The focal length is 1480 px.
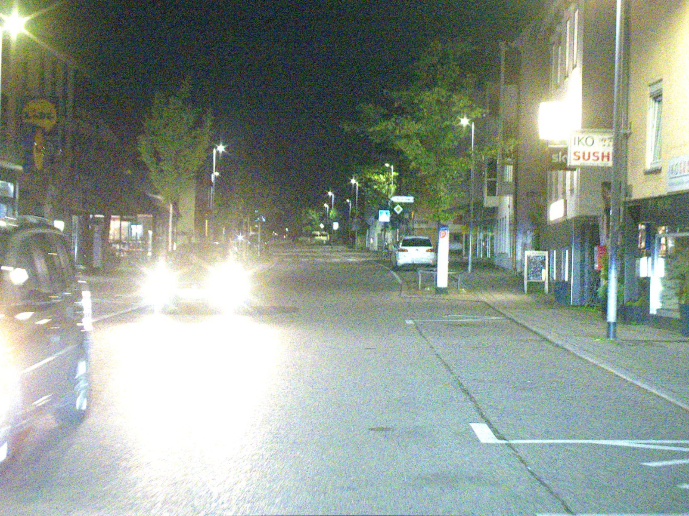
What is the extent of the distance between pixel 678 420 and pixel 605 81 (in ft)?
71.1

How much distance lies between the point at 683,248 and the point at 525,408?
12.7m

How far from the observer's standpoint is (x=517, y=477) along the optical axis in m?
9.66

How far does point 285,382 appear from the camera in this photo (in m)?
15.8

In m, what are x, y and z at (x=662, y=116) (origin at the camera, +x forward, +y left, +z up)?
(26.13, -5.62, 2.50)

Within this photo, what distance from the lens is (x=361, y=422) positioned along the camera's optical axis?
1246cm

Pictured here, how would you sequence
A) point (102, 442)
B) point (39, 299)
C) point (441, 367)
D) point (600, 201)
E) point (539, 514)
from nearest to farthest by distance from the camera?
point (539, 514) → point (39, 299) → point (102, 442) → point (441, 367) → point (600, 201)

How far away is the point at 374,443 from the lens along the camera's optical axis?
36.7 ft

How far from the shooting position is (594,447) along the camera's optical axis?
1104 cm

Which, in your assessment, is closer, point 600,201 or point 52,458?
point 52,458

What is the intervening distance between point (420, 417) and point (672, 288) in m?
13.6

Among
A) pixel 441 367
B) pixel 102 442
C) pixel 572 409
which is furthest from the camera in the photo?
pixel 441 367

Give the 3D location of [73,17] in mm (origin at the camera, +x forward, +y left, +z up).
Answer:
(63933, 11744, 10386)

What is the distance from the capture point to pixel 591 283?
33320 mm

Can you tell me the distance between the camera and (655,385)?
15281 millimetres

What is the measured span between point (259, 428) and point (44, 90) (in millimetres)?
42877

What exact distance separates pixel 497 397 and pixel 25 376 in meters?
6.26

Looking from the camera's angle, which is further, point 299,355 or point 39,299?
point 299,355

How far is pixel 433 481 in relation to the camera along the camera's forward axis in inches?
371

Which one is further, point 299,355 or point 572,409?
point 299,355

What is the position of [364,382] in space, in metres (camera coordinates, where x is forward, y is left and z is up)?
(15.96, -0.22, -1.34)

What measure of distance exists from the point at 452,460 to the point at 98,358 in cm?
314

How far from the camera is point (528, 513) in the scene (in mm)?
8361
